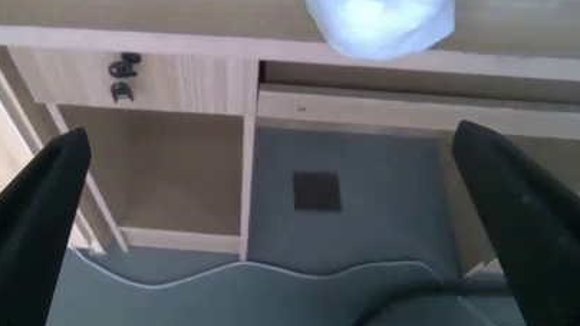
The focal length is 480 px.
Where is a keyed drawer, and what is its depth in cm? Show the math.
Position in the image: (99, 79)
Endpoints: (22, 75), (256, 87)
Span in pixels = √((256 − 22)² + (87 − 75)²) = 234 px
True span ≈ 28.5 cm
Distance = focal length × true span ÷ span in pixels = 480 × 28.5 ÷ 234 = 58.5 cm
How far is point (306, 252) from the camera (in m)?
1.131
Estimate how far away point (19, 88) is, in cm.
64.3
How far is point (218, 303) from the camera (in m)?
1.067
